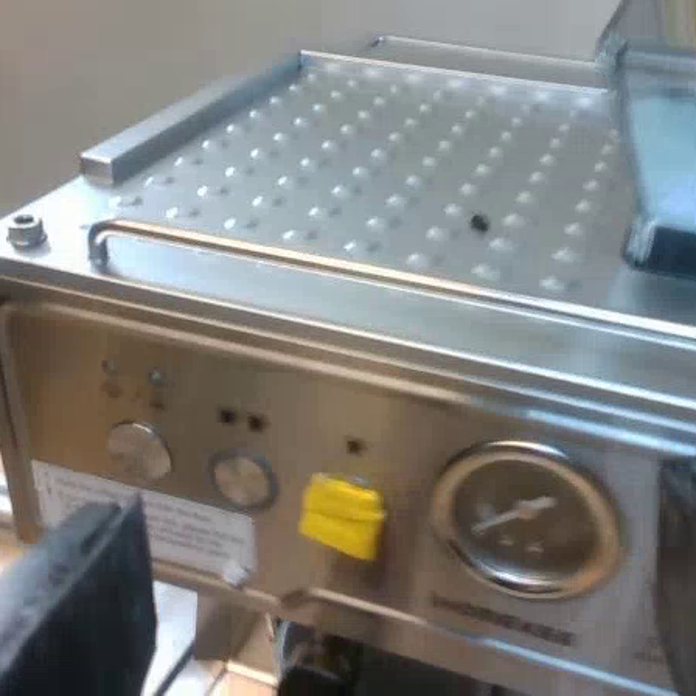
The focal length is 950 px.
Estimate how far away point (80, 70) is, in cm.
81.6
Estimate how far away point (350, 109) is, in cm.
35.4
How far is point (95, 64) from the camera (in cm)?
80.8
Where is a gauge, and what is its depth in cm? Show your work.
Location: (524, 518)
Opposite edges: (460, 454), (592, 586)
Size in pixels = √((592 − 460)² + (586 − 454)²) = 187 px
Physical size ≈ 4.6 cm
Depth = focal length × physical size ÷ size in pixels = 950 × 4.6 ÷ 187 = 23.4 cm
